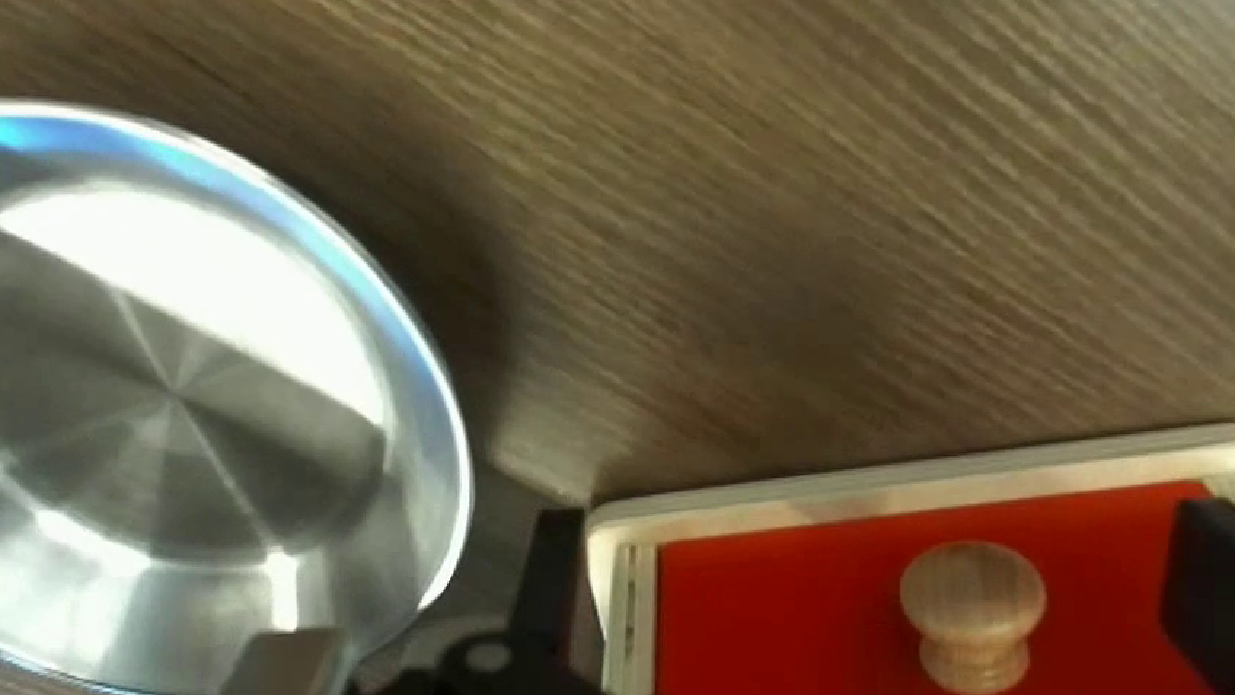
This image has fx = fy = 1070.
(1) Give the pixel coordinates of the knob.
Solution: (973, 609)
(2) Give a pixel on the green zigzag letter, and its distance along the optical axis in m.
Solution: Green zigzag letter not found.
